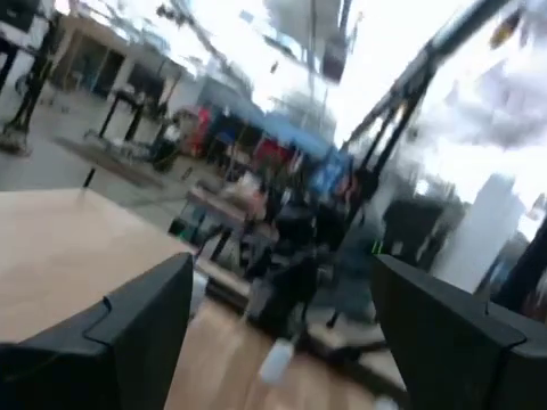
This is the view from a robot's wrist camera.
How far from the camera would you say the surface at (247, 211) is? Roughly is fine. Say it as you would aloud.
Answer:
six feet
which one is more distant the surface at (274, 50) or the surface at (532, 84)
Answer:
the surface at (274, 50)
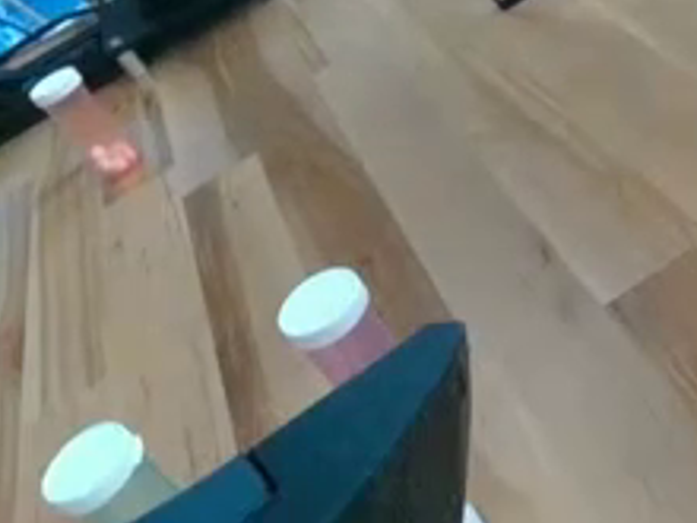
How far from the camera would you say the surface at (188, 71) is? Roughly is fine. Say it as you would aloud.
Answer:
two feet
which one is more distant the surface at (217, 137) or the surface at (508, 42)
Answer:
the surface at (217, 137)
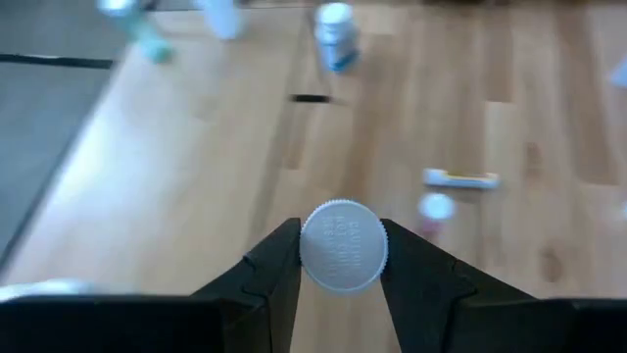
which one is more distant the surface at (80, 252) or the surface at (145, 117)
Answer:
the surface at (145, 117)
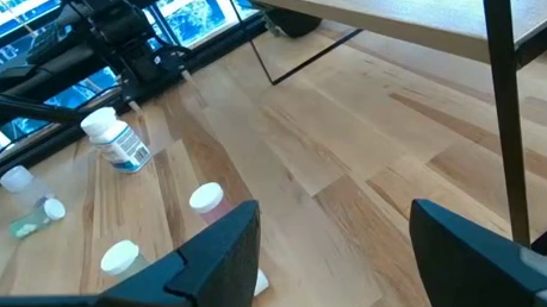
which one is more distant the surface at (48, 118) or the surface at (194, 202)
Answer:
the surface at (48, 118)
